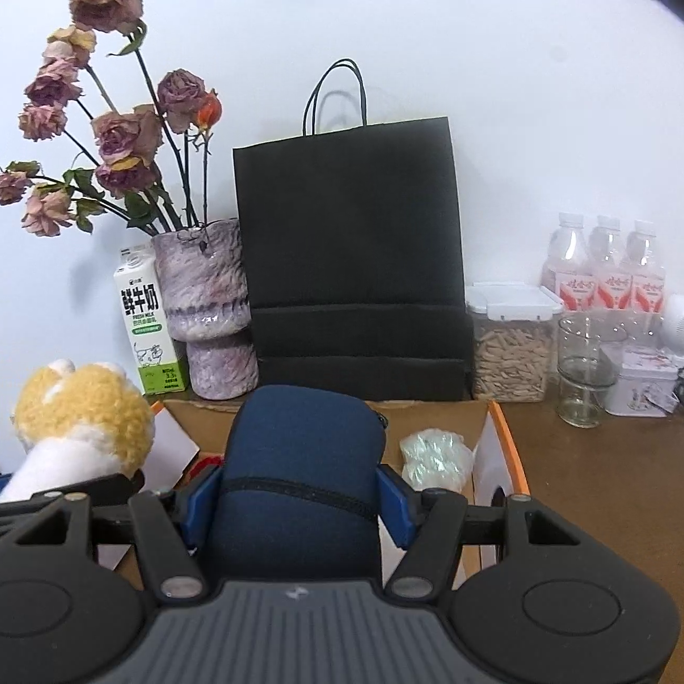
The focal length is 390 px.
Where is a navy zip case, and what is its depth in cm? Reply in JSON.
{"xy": [303, 463], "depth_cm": 13.0}
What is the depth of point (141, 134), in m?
0.330
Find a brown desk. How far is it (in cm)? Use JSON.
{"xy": [614, 474], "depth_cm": 27.7}
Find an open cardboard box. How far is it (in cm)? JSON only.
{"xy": [490, 448], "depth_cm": 28.7}
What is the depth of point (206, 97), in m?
0.283
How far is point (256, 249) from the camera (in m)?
0.441
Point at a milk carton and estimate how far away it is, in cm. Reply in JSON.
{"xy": [148, 337], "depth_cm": 56.2}
